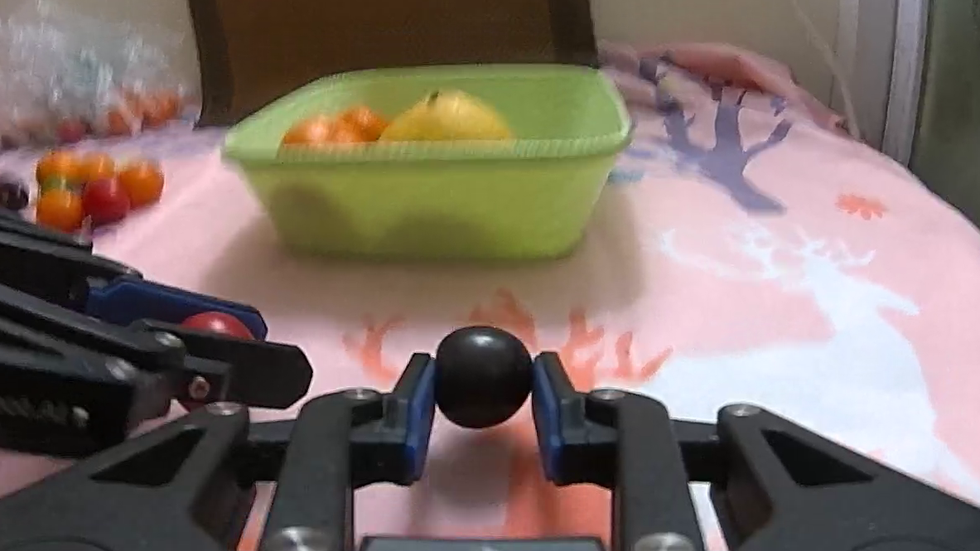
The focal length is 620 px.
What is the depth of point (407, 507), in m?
0.141
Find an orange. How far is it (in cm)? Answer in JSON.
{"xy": [143, 178], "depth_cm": 33.1}
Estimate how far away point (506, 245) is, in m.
0.247
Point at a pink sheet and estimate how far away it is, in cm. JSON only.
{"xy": [755, 256], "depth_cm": 24.8}
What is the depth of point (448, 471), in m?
0.151
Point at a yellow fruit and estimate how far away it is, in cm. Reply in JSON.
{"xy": [446, 114], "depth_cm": 25.0}
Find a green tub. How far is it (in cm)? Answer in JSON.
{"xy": [525, 196], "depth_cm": 23.1}
